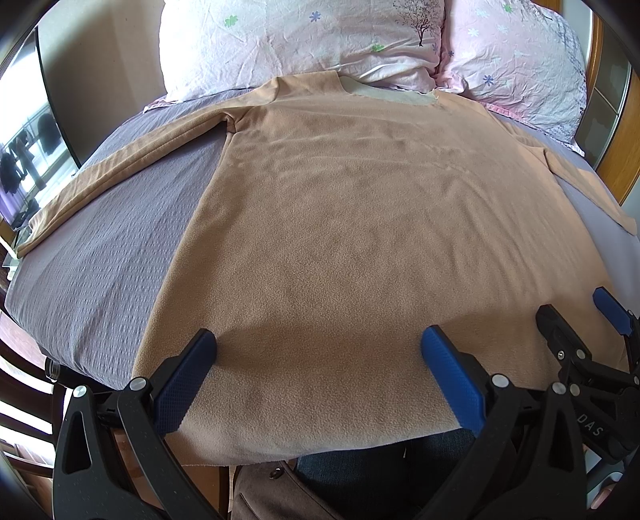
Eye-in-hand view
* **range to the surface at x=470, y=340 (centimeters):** 10.7
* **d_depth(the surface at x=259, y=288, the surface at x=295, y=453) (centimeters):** 4.1
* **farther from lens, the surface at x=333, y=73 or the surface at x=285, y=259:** surface at x=333, y=73
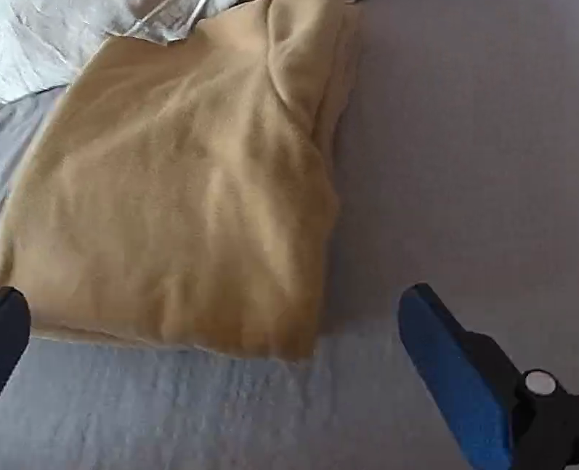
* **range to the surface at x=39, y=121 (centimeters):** 39.7
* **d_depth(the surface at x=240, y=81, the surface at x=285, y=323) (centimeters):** 6.4
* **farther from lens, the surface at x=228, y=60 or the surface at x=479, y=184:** surface at x=228, y=60
